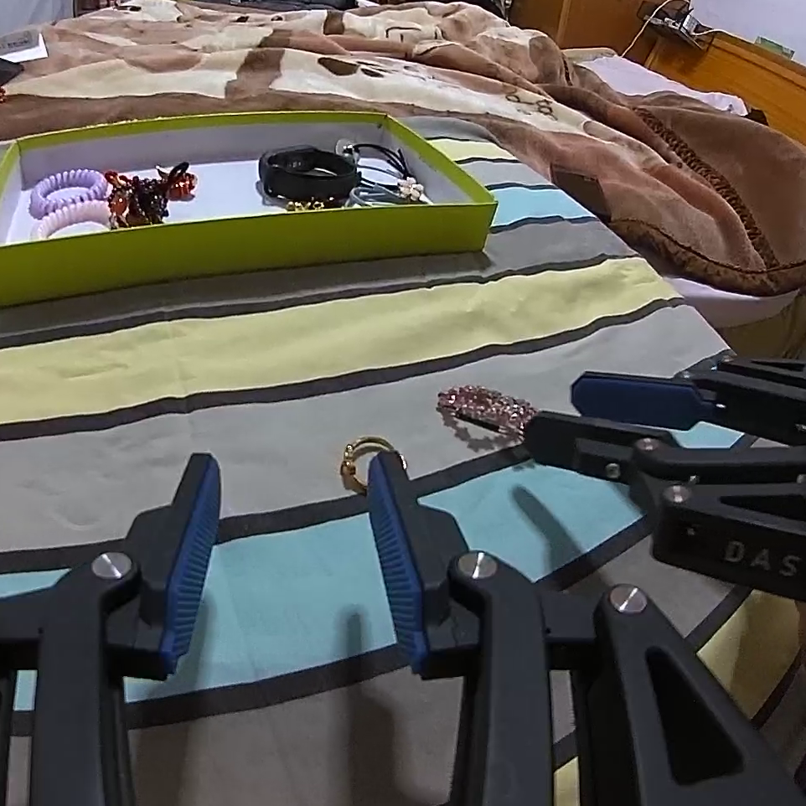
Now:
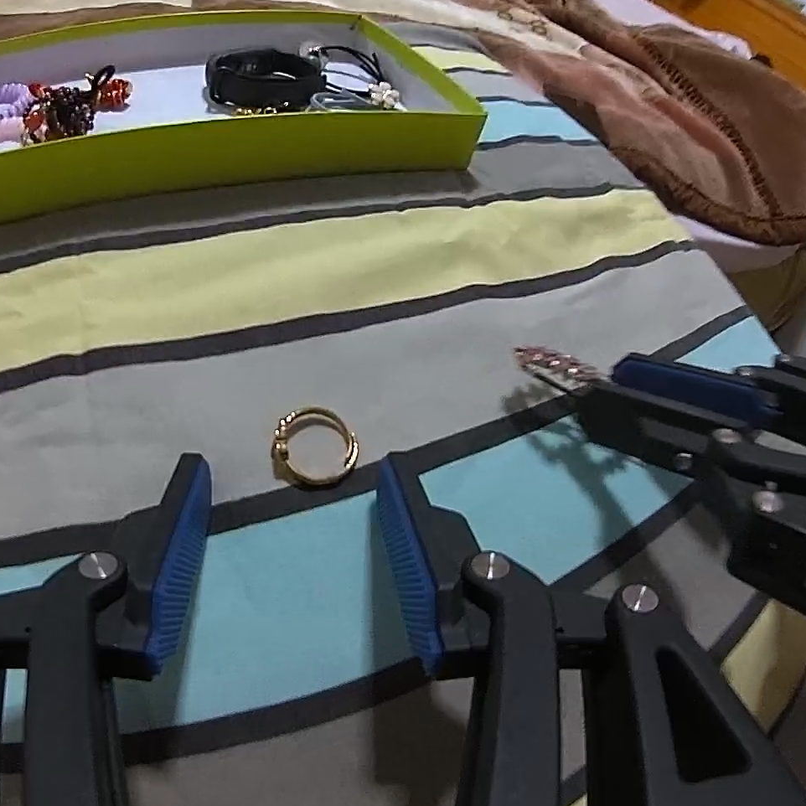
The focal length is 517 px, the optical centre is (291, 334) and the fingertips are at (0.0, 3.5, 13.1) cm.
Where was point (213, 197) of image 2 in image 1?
[275, 277]
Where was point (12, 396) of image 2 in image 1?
[126, 429]
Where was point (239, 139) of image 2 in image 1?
[295, 230]
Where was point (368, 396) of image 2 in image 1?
[414, 429]
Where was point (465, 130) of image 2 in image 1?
[479, 217]
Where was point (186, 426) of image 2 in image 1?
[273, 451]
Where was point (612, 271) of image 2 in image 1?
[606, 328]
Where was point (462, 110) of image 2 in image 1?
[477, 200]
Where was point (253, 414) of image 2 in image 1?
[324, 442]
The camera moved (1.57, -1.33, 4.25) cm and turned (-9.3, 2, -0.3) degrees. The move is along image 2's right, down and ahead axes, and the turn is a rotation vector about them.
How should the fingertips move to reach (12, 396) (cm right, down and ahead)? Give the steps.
Same point in image 1: (126, 429)
Lens distortion: too large to triangulate
Estimated depth ≈ 13.4 cm
Right of the camera ≈ -8.1 cm
Down from the camera ≈ 1.8 cm
Offset = (right, down, depth) - fingertips = (-8.1, 1.8, 13.4) - (0.0, 3.5, 13.1) = (-8.1, -1.7, 0.3) cm
Between the fingers? no
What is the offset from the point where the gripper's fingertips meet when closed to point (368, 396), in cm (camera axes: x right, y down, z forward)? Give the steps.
Same point in image 1: (414, 429)
Lens distortion: small
With the camera's turn undone = (414, 429) rotated by (9.3, -2, 0.3) degrees = (393, 344)
Shift in y = 344 - 396 = -52 px
Pixels from centre = 344 - 334 = 10 px
Depth = (focal length * move down - pixels from centre * move ahead) / shift = (517 * (-1.33) - 10 * 4.25) / (-52) = (-687.61 - 42.5) / (-52) = -730.11 / (-52) = 14.0 cm
Right of the camera = (x - centre x) * depth / focal length = (368 - 291) * 14.0 / 517 = 2.1 cm
Down from the camera = (y - centre y) * depth / focal length = (396 - 334) * 14.0 / 517 = 1.7 cm
Offset = (right, down, depth) - fingertips = (2.1, 1.7, 14.0) - (0.0, 3.5, 13.1) = (2.1, -1.8, 0.9) cm
Between the fingers? maybe
